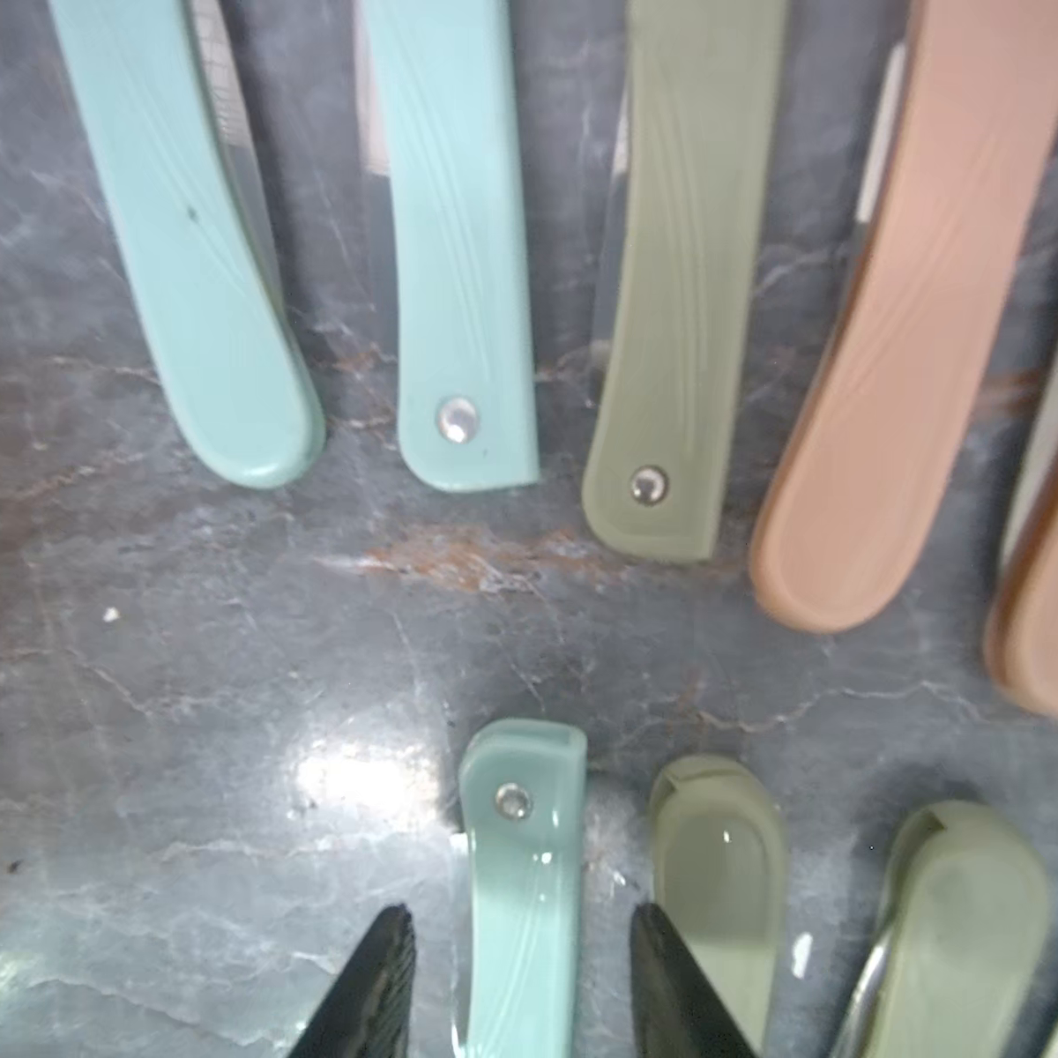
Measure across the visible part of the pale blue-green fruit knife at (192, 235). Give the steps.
Actual span ≈ 2.3 cm
Edge pixels: (121, 254), (267, 216)
Span in pixels = √((267 - 121)² + (254 - 216)²) = 151 px
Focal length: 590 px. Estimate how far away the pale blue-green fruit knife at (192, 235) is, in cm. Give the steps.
Distance from the camera = focal length · actual span / span in pixels = 590 · 2.3 / 151 = 9.0 cm
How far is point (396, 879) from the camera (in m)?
0.118
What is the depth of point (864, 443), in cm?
8.7
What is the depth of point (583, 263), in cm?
9.6
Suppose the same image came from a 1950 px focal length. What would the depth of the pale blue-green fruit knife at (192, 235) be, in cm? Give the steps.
Distance from the camera = focal length · actual span / span in pixels = 1950 · 2.3 / 151 = 29.7 cm
